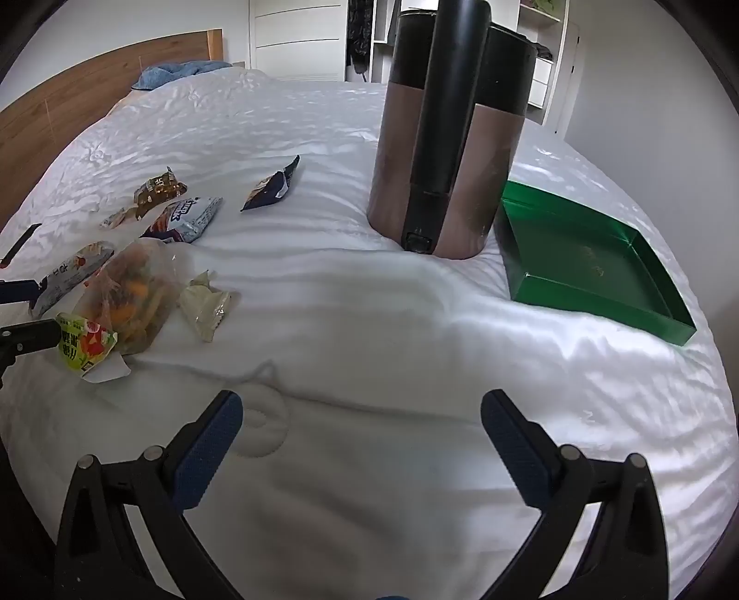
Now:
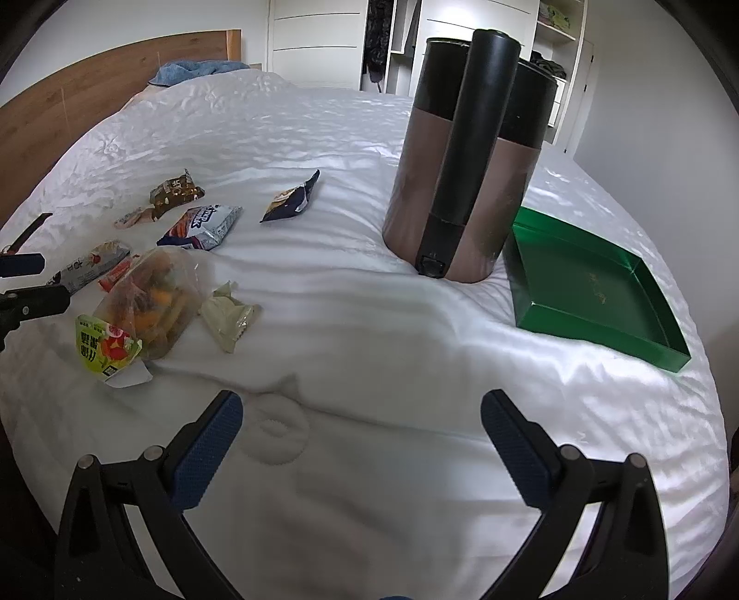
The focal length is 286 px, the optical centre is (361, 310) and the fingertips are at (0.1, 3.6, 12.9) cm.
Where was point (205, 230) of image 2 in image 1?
[185, 222]
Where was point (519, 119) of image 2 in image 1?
[497, 85]
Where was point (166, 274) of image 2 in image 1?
[142, 266]
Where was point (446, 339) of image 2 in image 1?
[435, 316]
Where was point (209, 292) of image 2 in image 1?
[187, 282]
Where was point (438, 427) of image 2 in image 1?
[429, 410]
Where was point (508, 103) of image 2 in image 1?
[482, 62]
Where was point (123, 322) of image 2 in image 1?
[100, 317]
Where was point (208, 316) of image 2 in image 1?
[185, 306]
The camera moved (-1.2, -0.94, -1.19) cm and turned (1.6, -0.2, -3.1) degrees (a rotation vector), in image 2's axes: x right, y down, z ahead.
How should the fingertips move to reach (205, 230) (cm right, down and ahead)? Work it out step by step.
Match in image 1: (185, 222)
Lens distortion: too large to triangulate
Estimated depth ≈ 25.0 cm
Right of the camera ≈ -15.8 cm
Down from the camera ≈ -8.2 cm
From the fingertips = (right, down, depth) − fingertips = (-15.8, -8.2, 25.0) − (0.1, 3.6, 12.9) = (-15.9, -11.8, 12.1) cm
Would closing now pinch that exact spot? no
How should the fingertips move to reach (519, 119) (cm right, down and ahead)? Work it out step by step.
Match in image 1: (497, 85)
Lens distortion: too large to triangulate
Estimated depth ≈ 16.2 cm
Right of the camera ≈ 12.5 cm
Down from the camera ≈ -15.1 cm
From the fingertips = (right, down, depth) − fingertips = (12.5, -15.1, 16.2) − (0.1, 3.6, 12.9) = (12.4, -18.7, 3.3) cm
Would closing now pinch that exact spot? no
